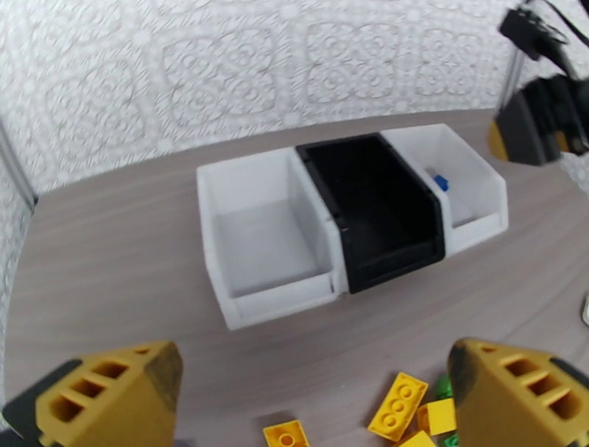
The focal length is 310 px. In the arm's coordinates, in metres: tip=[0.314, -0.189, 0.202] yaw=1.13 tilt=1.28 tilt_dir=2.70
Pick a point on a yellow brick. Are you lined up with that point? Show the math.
Yellow brick: at (436, 416)
Spot straight below the gripper: (302, 424)
Error right in the image ≈ 0.113 m
Error up in the image ≈ -0.009 m (measured in the arm's xy plane; from this camera angle, the point appears above the landing spot)
Image right, in the arm's axes = (cos(yaw), sin(yaw)) = (cos(1.13), sin(1.13)) = (0.427, 0.904)
Image up, in the arm's axes = (-sin(yaw), cos(yaw)) = (-0.904, 0.427)
Move = error right × image right + error up × image up = 0.113 × (0.427, 0.904) + (-0.009) × (-0.904, 0.427) = (0.056, 0.098) m
New position = tip + move = (0.314, -0.189) + (0.056, 0.098) = (0.370, -0.091) m
Distance to move = √(0.056² + 0.098²) = 0.113 m
Lined up (within 0.02 m)? 0.113 ≥ 0.02, so no
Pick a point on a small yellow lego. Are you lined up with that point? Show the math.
Small yellow lego: at (393, 416)
Spot straight below the gripper: (302, 424)
Error right in the image ≈ 0.079 m
Error up in the image ≈ 0.001 m
Image right, in the arm's axes = (cos(yaw), sin(yaw)) = (cos(1.13), sin(1.13)) = (0.427, 0.904)
Image up, in the arm's axes = (-sin(yaw), cos(yaw)) = (-0.904, 0.427)
Move = error right × image right + error up × image up = 0.079 × (0.427, 0.904) + 0.001 × (-0.904, 0.427) = (0.033, 0.072) m
New position = tip + move = (0.314, -0.189) + (0.033, 0.072) = (0.347, -0.117) m
Distance to move = √(0.033² + 0.072²) = 0.079 m
Lined up (within 0.02 m)? 0.079 ≥ 0.02, so no
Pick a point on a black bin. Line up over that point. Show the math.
Black bin: at (385, 212)
Spot straight below the gripper: (302, 424)
Error right in the image ≈ 0.107 m
Error up in the image ≈ 0.257 m
Image right, in the arm's axes = (cos(yaw), sin(yaw)) = (cos(1.13), sin(1.13)) = (0.427, 0.904)
Image up, in the arm's axes = (-sin(yaw), cos(yaw)) = (-0.904, 0.427)
Move = error right × image right + error up × image up = 0.107 × (0.427, 0.904) + 0.257 × (-0.904, 0.427) = (-0.187, 0.206) m
New position = tip + move = (0.314, -0.189) + (-0.187, 0.206) = (0.127, 0.017) m
Distance to move = √((-0.187)² + 0.206²) = 0.278 m
Lined up before the move (within 0.02 m)? 0.278 ≥ 0.02, so no
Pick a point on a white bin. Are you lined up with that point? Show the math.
White bin: at (271, 236)
Spot straight below the gripper: (302, 424)
Error right in the image ≈ -0.040 m
Error up in the image ≈ 0.218 m
Image right, in the arm's axes = (cos(yaw), sin(yaw)) = (cos(1.13), sin(1.13)) = (0.427, 0.904)
Image up, in the arm's axes = (-sin(yaw), cos(yaw)) = (-0.904, 0.427)
Move = error right × image right + error up × image up = -0.040 × (0.427, 0.904) + 0.218 × (-0.904, 0.427) = (-0.214, 0.057) m
New position = tip + move = (0.314, -0.189) + (-0.214, 0.057) = (0.100, -0.132) m
Distance to move = √((-0.214)² + 0.057²) = 0.221 m
Lined up (within 0.02 m)? 0.221 ≥ 0.02, so no
